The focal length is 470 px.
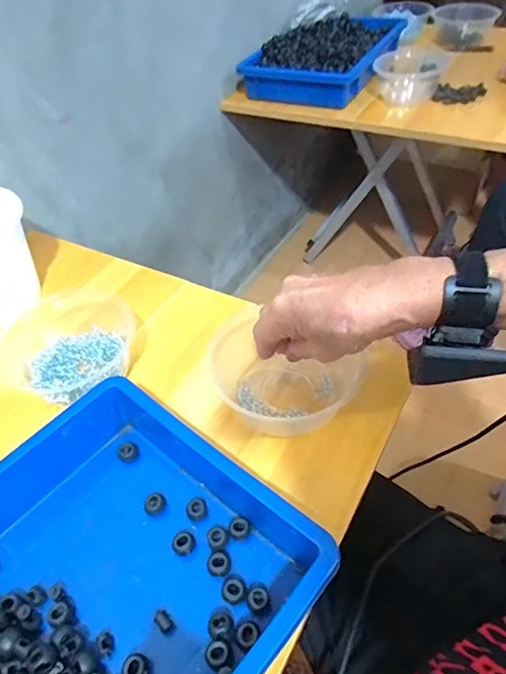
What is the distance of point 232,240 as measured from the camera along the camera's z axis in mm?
1263

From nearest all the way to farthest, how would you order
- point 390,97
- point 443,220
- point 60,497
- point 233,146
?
1. point 60,497
2. point 390,97
3. point 233,146
4. point 443,220

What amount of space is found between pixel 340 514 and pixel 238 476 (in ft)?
0.344

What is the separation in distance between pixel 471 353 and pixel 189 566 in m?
0.269

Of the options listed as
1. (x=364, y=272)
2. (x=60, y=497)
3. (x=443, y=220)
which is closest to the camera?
(x=364, y=272)

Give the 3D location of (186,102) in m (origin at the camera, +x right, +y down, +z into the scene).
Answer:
(-0.135, -0.472, 0.961)

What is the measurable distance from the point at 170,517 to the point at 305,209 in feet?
4.390

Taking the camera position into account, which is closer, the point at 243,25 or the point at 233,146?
the point at 243,25

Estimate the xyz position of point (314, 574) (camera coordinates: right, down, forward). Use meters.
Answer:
(0.039, 0.153, 0.298)

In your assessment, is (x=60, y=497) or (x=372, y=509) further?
(x=372, y=509)

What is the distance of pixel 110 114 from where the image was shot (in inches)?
31.73

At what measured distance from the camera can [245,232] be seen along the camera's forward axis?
1304 mm

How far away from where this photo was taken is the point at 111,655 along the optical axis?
316 millimetres

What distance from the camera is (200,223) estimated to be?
1.115 metres

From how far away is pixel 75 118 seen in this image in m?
0.745

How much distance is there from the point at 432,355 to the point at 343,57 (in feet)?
3.036

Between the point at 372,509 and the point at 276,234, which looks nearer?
the point at 372,509

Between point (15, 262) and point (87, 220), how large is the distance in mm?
269

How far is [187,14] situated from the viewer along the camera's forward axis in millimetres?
891

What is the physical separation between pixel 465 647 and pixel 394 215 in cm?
105.5

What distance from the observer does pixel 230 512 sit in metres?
0.382

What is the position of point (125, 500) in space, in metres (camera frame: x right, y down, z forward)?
(-0.111, 0.143, 0.405)

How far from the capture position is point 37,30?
2.124 ft
